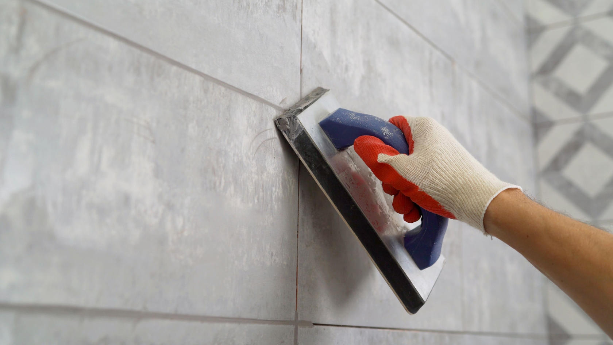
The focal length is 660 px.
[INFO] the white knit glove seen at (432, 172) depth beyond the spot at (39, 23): 10.1cm
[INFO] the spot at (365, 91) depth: 89.2cm
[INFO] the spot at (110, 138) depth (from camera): 59.3cm
